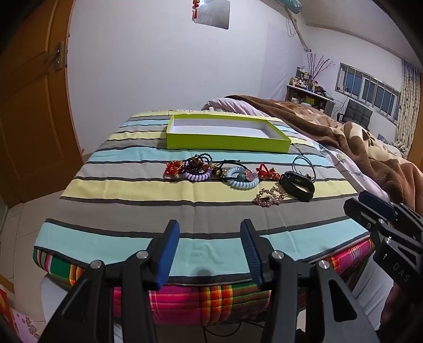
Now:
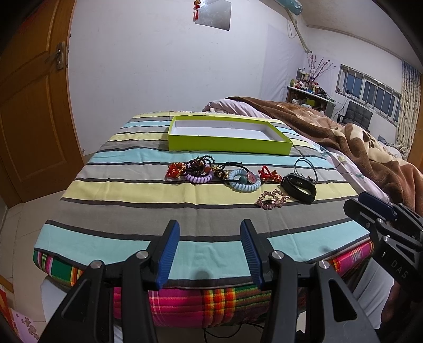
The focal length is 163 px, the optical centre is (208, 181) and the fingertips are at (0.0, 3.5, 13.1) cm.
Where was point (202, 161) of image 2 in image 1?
[200, 159]
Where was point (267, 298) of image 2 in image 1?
[264, 295]
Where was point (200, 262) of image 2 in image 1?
[197, 259]
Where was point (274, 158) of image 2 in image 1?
[272, 156]
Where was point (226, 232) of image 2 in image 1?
[224, 229]
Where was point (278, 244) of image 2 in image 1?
[277, 242]
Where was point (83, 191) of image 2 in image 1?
[82, 190]
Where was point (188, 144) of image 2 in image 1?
[187, 143]
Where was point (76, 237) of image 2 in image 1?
[75, 235]
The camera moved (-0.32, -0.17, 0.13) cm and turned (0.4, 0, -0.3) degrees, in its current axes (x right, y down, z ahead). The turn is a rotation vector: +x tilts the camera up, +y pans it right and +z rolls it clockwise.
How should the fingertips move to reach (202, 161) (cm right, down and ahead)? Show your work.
In image 1: (200, 159)
Lens distortion: small
With the camera's turn undone = (200, 159) rotated by (-0.4, 0, 0.3) degrees = (200, 160)
Shift in x = 200 - 202 = -2 px, too small to triangulate
Depth by eye ≈ 25.4 cm
Right of the camera = (x - centre x) * depth / focal length = (202 - 208) * 25.4 / 163 = -0.9 cm
Down from the camera = (y - centre y) * depth / focal length = (161 - 181) * 25.4 / 163 = -3.1 cm
Offset = (right, down, depth) - fingertips = (-0.9, -3.1, 25.4) - (0.0, 3.5, 13.1) = (-0.9, -6.6, 12.3) cm
Between the fingers? no
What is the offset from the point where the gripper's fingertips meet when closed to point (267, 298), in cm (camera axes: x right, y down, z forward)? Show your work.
In image 1: (264, 295)
Lens distortion: too large to triangulate
Depth by eye ≈ 12.1 cm
Right of the camera ≈ 5.7 cm
Down from the camera ≈ 11.4 cm
Offset = (right, down, depth) - fingertips = (5.7, 11.4, 12.1) - (0.0, 3.5, 13.1) = (5.7, 7.9, -1.0) cm
Between the fingers? no
